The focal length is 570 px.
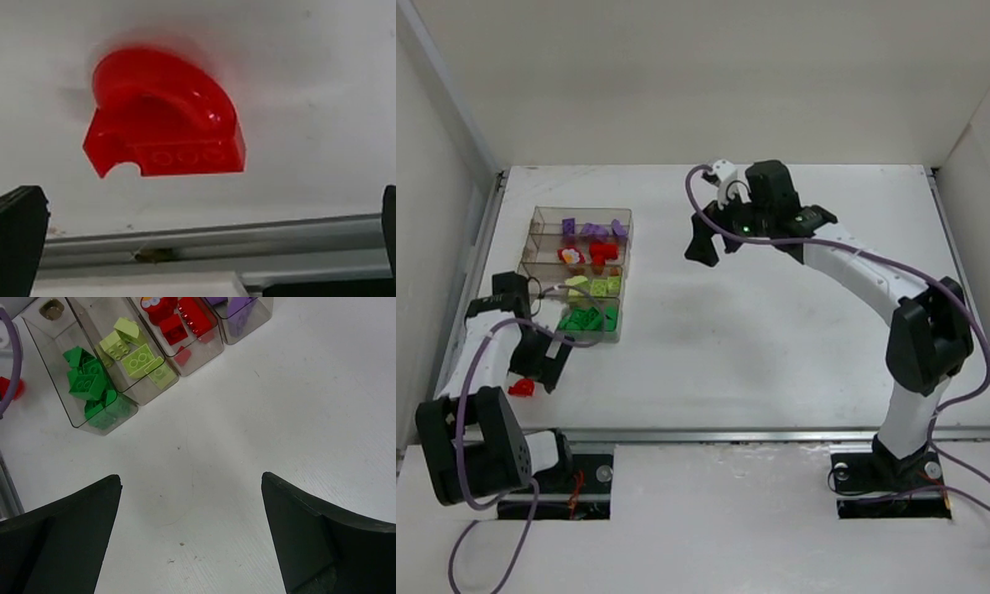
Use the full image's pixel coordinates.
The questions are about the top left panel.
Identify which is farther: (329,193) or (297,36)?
(329,193)

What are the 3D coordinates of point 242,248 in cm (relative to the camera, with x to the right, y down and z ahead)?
(2.0, 4.4, 25.2)

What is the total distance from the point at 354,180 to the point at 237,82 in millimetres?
60

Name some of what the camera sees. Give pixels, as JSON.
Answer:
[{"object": "metal rail", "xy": [373, 222]}]

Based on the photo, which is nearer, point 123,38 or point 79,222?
point 123,38

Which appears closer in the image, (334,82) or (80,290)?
(334,82)

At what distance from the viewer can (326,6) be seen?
14.7cm

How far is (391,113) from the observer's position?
172mm

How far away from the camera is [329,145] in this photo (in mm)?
187

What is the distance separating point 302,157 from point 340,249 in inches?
2.80

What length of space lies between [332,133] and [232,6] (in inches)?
2.27

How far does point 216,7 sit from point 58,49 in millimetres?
53

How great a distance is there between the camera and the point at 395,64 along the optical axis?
0.158 metres

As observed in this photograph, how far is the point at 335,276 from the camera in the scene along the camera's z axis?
259mm

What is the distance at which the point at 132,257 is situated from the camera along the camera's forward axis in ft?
0.891

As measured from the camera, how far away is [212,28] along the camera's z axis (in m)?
0.159

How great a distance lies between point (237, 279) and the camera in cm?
26.2

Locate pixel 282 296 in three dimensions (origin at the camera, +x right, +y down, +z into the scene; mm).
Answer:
(40, 71, 271)
